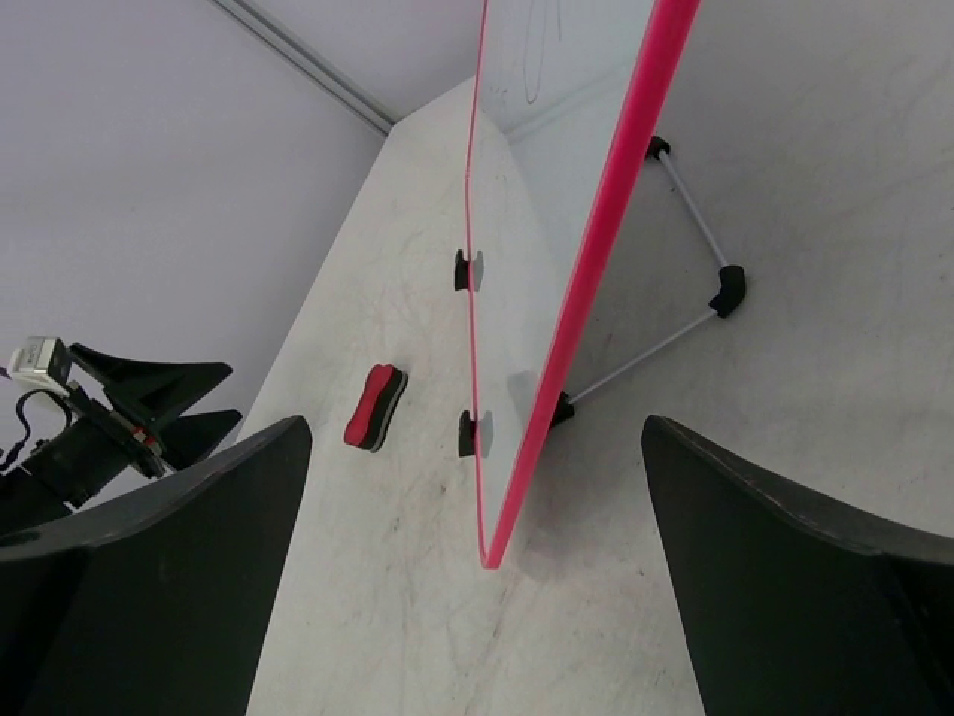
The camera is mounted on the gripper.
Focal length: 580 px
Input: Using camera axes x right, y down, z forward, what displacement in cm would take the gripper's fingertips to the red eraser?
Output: (-7.4, -0.3, 31.9)
